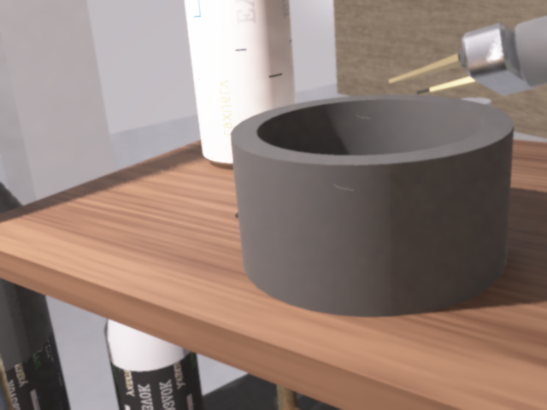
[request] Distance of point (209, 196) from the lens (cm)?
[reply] 31.2 centimetres
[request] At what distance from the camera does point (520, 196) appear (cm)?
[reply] 28.1 centimetres
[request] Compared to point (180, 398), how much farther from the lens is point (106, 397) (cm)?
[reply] 148.3 centimetres
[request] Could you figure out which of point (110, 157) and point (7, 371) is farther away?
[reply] point (110, 157)
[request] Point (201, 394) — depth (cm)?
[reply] 47.6 centimetres
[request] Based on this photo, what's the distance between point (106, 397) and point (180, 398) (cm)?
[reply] 160.2 centimetres
